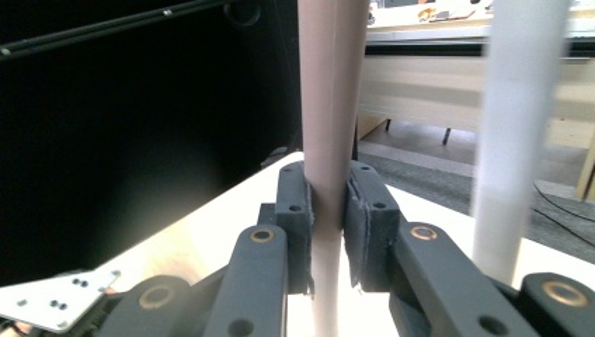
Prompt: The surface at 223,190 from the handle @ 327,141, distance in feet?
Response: 5.2 feet

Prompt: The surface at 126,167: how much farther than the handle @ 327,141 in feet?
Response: 3.8 feet

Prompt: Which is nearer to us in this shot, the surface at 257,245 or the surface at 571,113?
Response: The surface at 257,245

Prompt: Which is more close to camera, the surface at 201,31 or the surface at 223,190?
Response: The surface at 201,31

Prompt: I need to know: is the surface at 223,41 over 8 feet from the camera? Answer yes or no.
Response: No

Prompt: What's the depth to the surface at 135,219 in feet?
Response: 4.4 feet

